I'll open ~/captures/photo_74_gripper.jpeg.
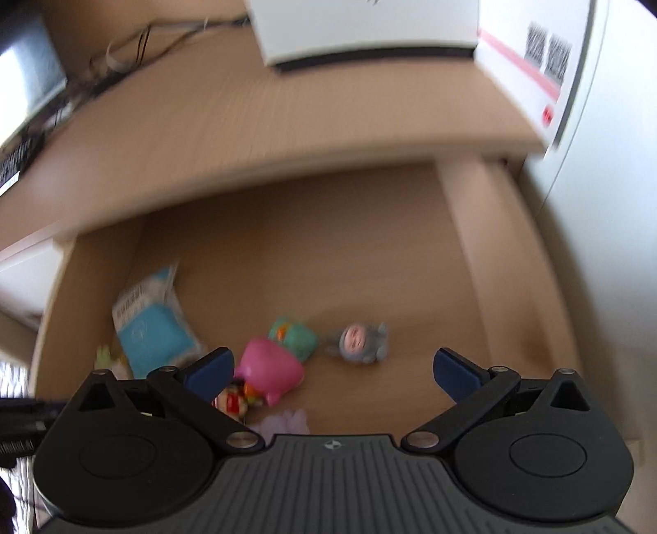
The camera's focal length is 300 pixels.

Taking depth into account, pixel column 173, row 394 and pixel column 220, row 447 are 3 cm apart.
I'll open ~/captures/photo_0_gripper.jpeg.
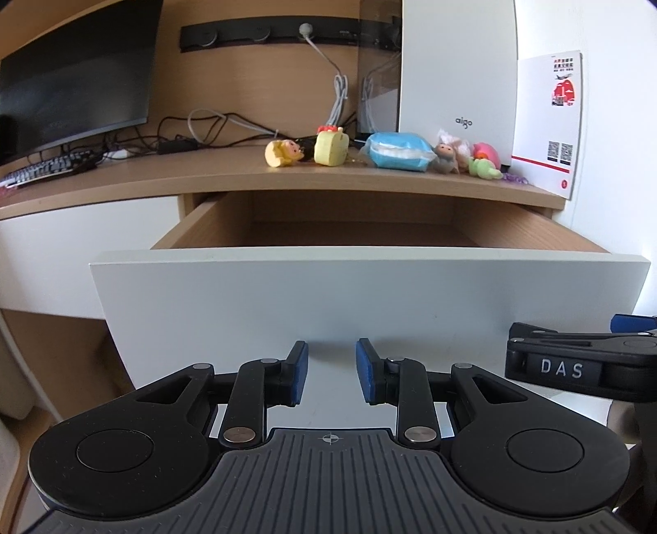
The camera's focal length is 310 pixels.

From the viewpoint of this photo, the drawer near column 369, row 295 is 13 cm away.
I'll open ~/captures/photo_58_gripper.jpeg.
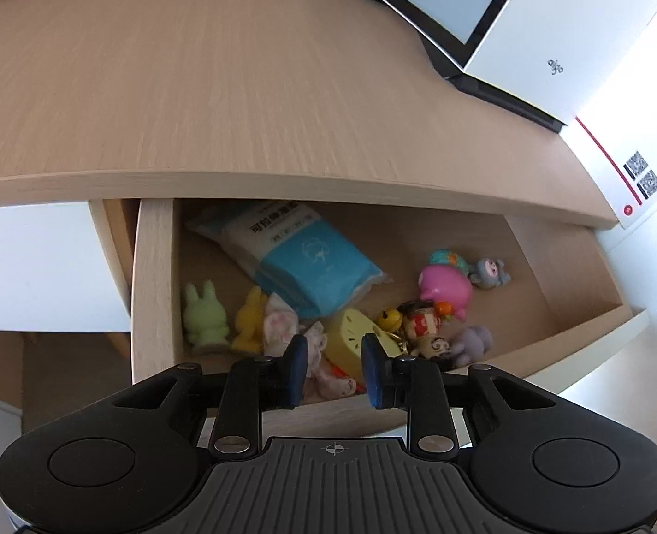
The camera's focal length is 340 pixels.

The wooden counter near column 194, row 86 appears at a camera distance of 15 cm.
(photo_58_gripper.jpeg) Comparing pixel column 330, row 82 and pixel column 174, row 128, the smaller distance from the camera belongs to pixel column 174, row 128.
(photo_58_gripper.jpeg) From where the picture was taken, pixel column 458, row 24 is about 26 cm away.
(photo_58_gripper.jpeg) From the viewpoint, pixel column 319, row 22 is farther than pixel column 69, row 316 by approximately 6 cm.
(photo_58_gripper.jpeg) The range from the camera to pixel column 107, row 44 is 16 cm.
